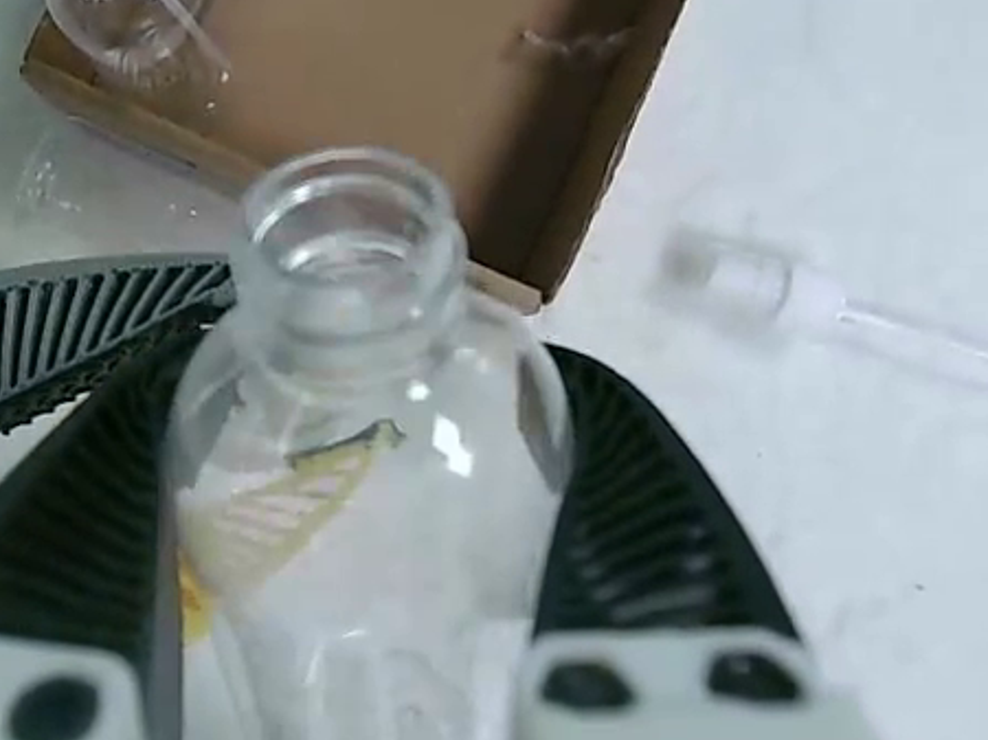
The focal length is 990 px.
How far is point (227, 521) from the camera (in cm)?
11.3
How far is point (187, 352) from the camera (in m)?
0.122
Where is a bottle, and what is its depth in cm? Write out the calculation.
Position in the image: (367, 446)
Endpoints: (167, 454), (567, 454)
Apparent span = 567 - 167 = 400 px
Real span ~ 4.5 cm
Distance from the camera = focal length * real span / apparent span = 990 * 4.5 / 400 = 11.1 cm
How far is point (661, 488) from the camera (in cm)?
10.1
